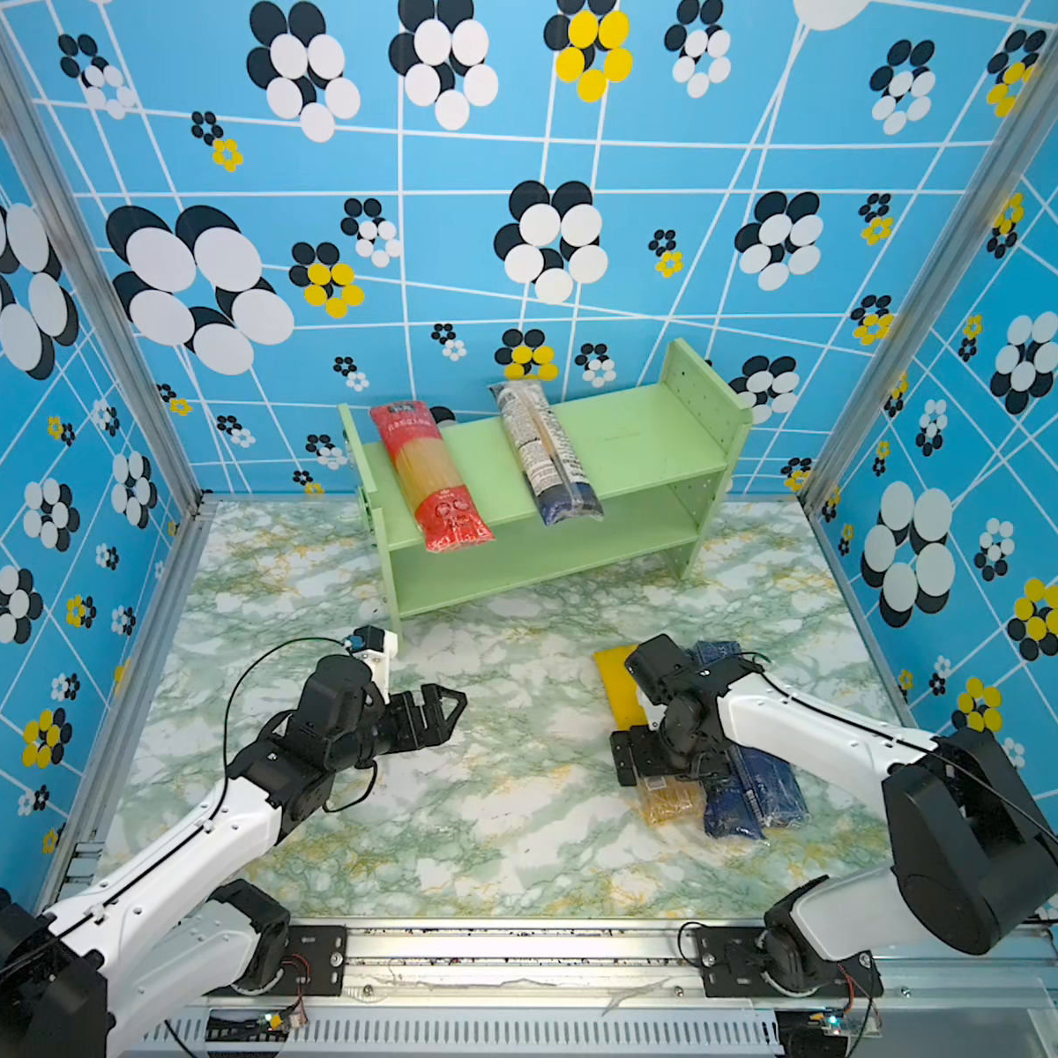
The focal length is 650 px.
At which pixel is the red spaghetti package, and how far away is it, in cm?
(450, 515), 76.8 cm
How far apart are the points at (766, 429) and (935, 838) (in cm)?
83.8
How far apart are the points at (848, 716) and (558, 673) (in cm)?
49.0
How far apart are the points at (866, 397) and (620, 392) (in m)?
0.41
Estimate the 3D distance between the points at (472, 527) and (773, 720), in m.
0.38
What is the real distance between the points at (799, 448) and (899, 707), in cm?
46.8
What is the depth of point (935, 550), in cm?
95.6
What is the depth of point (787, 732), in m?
0.56
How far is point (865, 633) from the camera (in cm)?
109.0
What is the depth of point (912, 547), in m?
1.00
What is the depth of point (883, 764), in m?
0.48
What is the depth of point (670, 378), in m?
0.99
